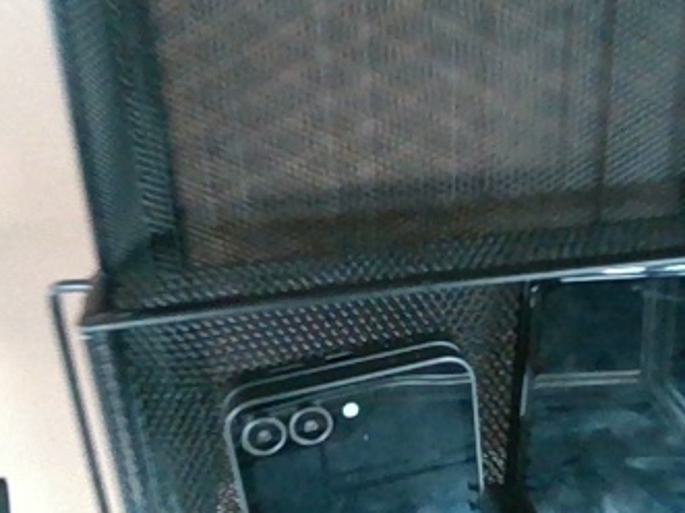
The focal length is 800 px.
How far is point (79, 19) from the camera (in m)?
0.211
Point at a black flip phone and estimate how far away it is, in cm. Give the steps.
Position in the image: (350, 480)
Endpoints: (242, 503), (479, 444)
Apparent span = √((479 − 242)² + (503 − 444)²) = 244 px
True span ≈ 7.1 cm
Distance = focal length × true span / apparent span = 800 × 7.1 / 244 = 23.3 cm
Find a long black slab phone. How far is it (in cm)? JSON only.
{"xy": [634, 437], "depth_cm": 24.0}
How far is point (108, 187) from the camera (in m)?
0.229
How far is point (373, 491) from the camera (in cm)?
23.6
